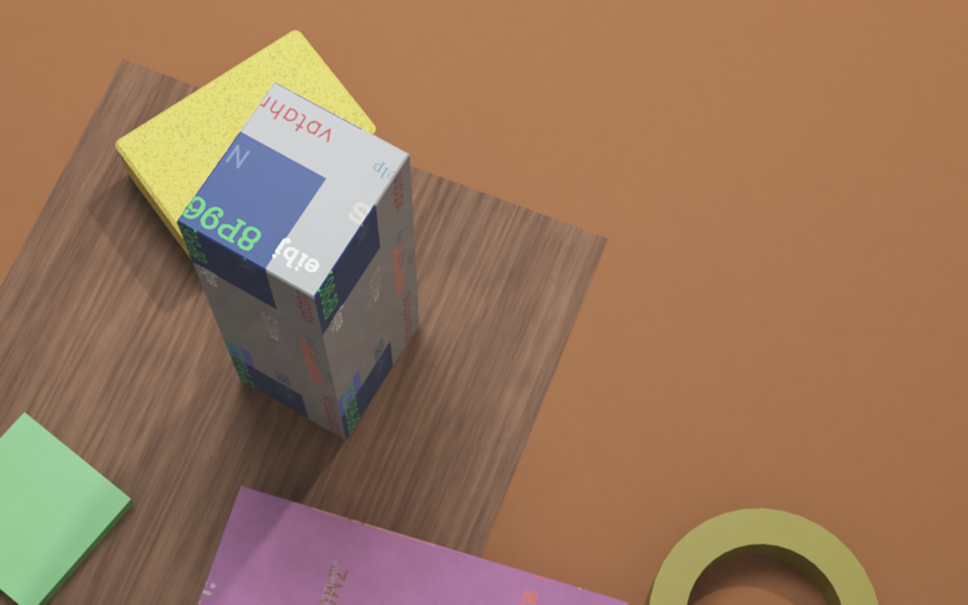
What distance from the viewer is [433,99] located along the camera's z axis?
0.896m

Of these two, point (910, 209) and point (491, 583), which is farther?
point (910, 209)

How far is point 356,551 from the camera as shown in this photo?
79.2 cm

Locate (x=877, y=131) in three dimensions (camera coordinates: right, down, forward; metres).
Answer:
(0.215, -0.094, 0.895)

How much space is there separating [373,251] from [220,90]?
0.693 feet

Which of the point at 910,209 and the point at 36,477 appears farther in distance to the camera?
the point at 910,209

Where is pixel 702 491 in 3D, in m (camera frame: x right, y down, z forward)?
(0.110, 0.095, 0.823)

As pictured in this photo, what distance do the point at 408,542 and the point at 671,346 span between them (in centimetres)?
17.2

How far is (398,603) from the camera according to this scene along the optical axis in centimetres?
78.4

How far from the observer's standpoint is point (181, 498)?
32.15 inches

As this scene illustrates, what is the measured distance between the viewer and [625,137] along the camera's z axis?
891mm

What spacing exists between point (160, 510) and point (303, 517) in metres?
0.075

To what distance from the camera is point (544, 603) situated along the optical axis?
78.5cm

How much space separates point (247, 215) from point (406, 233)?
0.313 ft

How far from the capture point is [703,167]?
885 mm

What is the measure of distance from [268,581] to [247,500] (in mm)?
42

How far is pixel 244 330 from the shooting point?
74.1 cm

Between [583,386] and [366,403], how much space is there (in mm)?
112

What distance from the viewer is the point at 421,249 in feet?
2.839

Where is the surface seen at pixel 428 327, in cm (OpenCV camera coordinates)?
(-2.9, 1.3, 85.0)

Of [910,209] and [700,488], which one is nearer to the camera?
[700,488]
